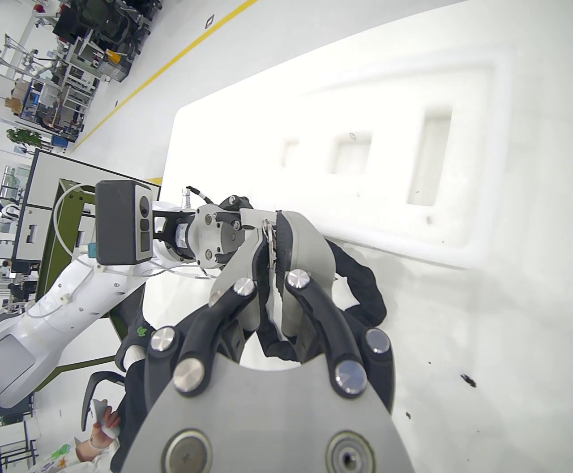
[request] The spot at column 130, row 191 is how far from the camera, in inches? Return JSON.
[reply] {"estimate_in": 6.4}
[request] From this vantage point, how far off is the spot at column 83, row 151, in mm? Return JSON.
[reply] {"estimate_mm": 4879}
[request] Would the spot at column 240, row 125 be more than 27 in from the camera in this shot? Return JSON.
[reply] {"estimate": false}
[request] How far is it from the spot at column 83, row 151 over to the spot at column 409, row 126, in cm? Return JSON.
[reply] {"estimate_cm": 685.3}
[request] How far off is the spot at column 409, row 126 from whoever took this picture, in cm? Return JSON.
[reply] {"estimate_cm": 21.0}
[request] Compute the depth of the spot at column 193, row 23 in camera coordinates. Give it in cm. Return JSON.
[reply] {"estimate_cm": 218.6}
